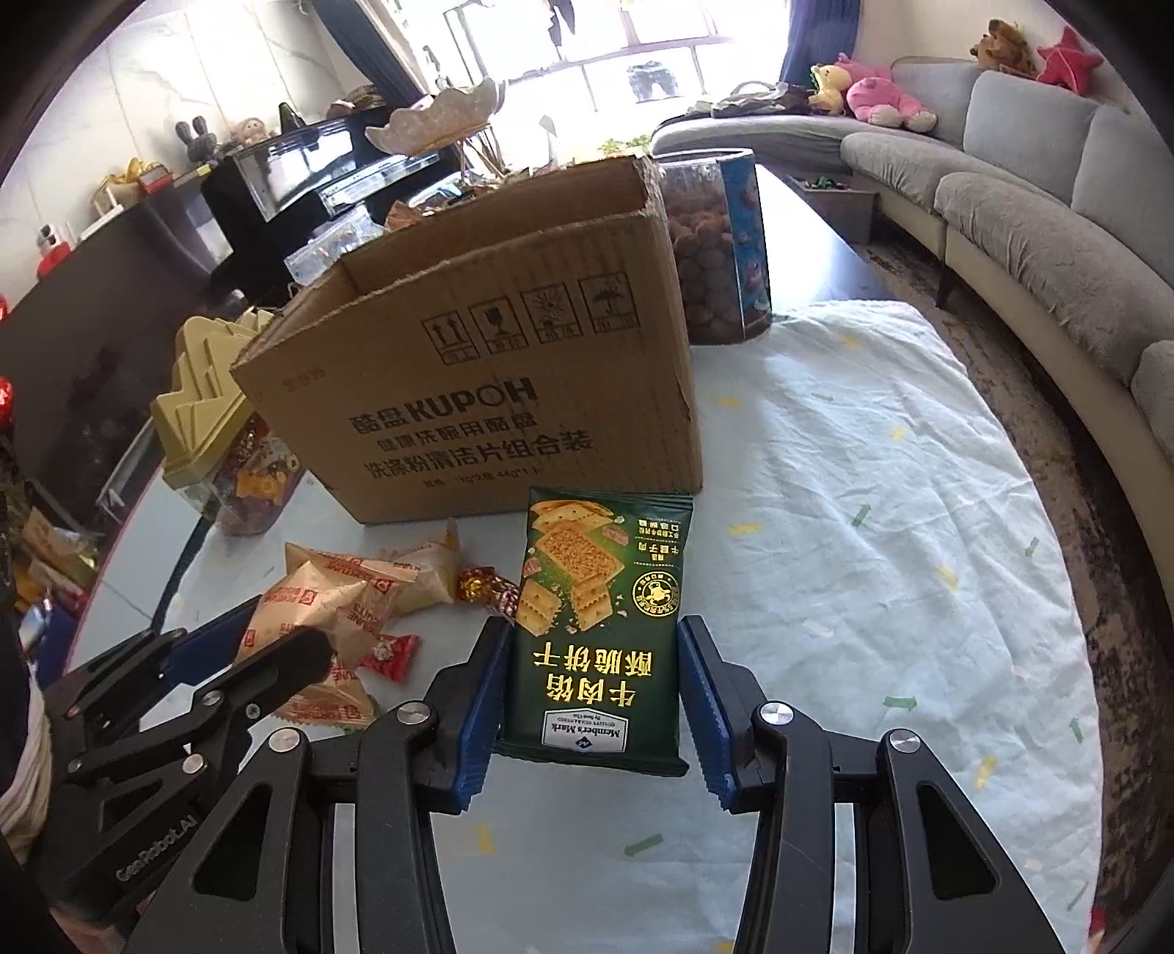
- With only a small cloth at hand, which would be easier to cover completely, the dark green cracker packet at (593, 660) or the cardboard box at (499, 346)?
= the dark green cracker packet
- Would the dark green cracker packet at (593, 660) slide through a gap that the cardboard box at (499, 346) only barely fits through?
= yes
